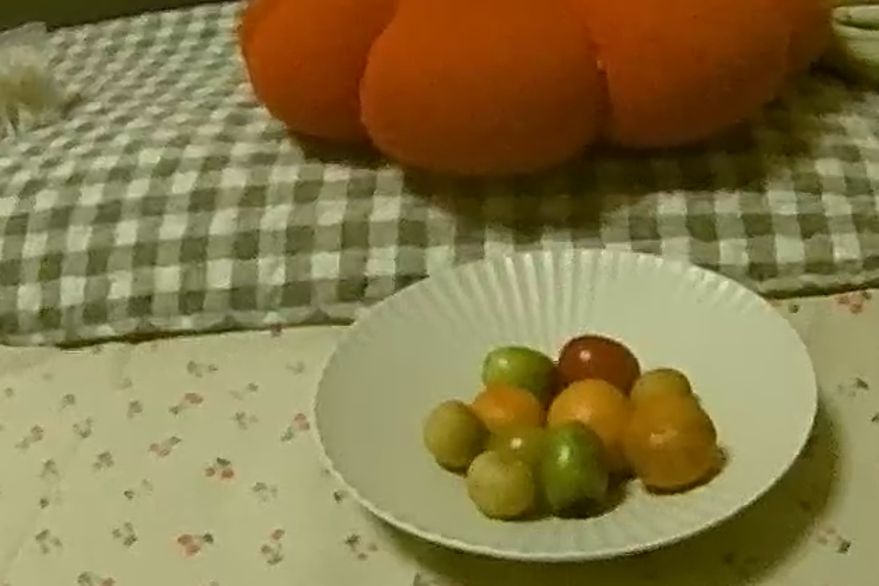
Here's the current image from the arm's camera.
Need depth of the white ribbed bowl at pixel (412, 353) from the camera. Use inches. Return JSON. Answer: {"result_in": 19.3}
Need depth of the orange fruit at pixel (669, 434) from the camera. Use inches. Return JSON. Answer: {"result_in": 15.5}
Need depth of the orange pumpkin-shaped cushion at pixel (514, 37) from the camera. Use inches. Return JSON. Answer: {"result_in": 20.2}
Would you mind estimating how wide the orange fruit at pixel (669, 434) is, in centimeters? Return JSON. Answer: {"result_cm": 3.6}
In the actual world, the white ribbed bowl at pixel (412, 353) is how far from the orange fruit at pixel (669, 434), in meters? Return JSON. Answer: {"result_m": 0.146}
